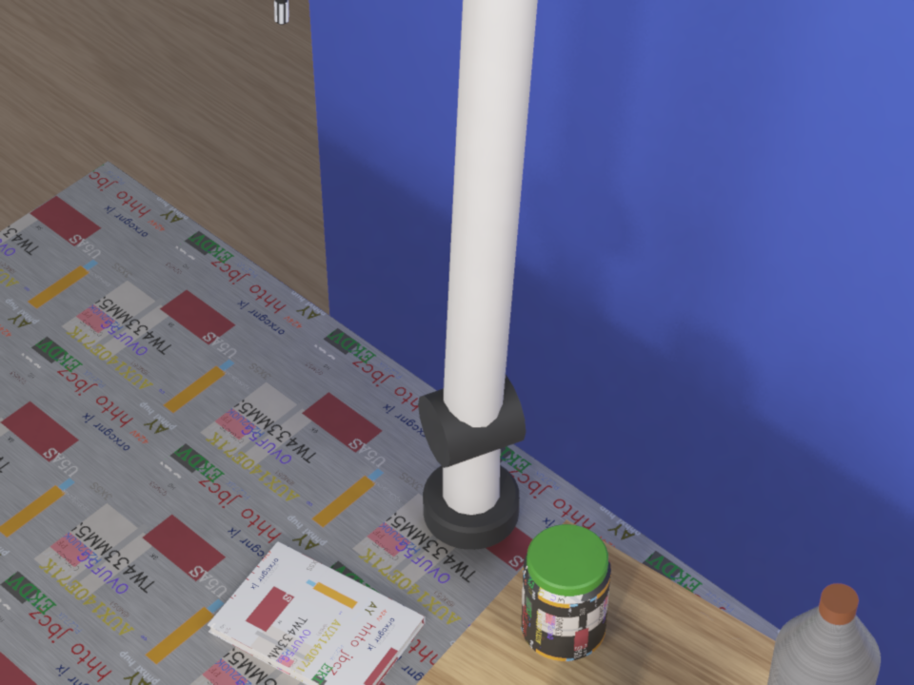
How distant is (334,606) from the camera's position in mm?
2069

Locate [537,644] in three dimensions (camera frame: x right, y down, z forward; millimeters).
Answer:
(77, 289, 2029)

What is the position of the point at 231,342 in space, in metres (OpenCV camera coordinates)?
(-0.246, -0.001, 2.323)

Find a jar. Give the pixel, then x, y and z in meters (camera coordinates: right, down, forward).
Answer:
[566, 593], at (0.100, 0.231, 1.956)

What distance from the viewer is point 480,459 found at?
2057 millimetres

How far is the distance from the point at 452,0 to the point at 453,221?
2.345ft

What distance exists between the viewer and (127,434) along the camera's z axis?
87.96 inches

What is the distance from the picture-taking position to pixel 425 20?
252.6 cm

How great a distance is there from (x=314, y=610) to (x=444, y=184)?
79.0cm

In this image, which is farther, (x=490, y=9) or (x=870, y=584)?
(x=870, y=584)

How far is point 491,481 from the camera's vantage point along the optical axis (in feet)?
6.865

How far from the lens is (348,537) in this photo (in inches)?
84.34

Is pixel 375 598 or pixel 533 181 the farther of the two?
pixel 533 181

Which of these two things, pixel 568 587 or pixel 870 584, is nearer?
pixel 568 587

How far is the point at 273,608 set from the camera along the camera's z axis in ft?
6.784

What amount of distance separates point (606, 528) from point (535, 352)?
643 millimetres

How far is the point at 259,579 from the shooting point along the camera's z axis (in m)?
2.091

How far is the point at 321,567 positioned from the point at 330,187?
2.977 ft
